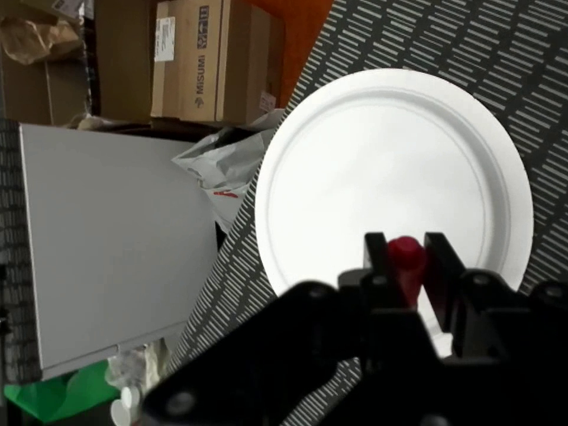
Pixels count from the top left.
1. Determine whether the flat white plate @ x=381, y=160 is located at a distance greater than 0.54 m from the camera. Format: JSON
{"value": false}
